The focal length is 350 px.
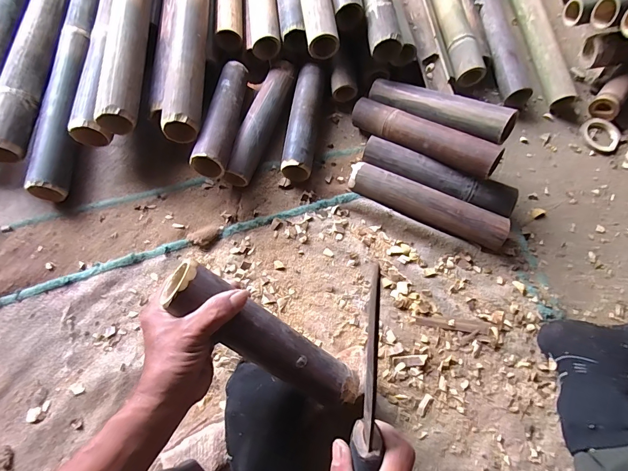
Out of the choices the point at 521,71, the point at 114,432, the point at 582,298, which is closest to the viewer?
the point at 114,432

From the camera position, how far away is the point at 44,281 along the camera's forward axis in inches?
22.48

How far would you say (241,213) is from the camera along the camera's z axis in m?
0.631

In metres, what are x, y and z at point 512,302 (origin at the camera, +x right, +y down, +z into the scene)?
(0.329, 0.112, 0.584)

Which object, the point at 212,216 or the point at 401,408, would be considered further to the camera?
the point at 212,216

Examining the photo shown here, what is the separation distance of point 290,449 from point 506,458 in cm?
31.9

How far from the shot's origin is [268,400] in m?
0.455

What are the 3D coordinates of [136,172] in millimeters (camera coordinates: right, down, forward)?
(-328, -116, 650)

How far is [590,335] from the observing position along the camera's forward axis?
1.676ft

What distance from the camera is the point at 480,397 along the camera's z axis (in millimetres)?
540

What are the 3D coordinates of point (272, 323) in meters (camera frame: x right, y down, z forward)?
(-0.046, 0.098, 0.394)

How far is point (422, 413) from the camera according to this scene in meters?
0.530

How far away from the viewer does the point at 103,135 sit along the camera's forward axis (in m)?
0.600

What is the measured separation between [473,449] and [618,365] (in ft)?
0.752

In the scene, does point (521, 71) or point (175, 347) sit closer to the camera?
point (175, 347)

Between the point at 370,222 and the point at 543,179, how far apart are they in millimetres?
352

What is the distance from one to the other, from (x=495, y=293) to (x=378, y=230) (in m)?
0.221

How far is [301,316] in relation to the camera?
1.884ft

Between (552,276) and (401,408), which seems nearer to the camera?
(401,408)

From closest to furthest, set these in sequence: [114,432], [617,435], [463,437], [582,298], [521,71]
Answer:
[114,432]
[617,435]
[463,437]
[582,298]
[521,71]

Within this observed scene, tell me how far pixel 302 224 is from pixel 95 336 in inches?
14.73

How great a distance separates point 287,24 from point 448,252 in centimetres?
51.3

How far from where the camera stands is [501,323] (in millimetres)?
574
